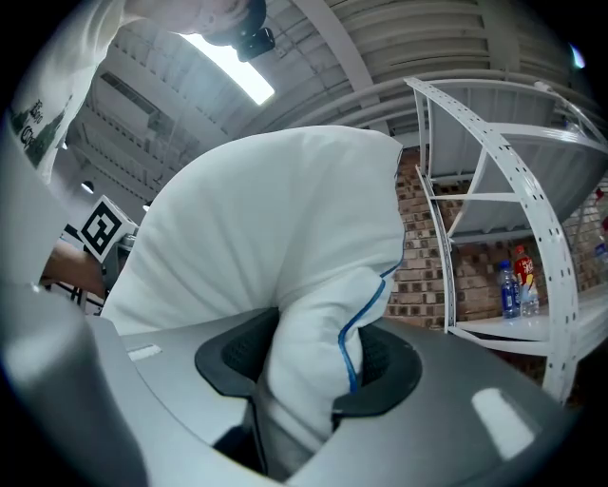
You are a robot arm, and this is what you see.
With the spot at (405, 306) as zero, what's the depth of the spot at (401, 141)? Report lengths in cm.
Answer: 45.8
What's the distance to the spot at (405, 182) from the camera position? Report lengths in cm.
Answer: 91.2
Is the spot at (407, 200) more than 38 centimeters from where the picture was taken?
Answer: yes
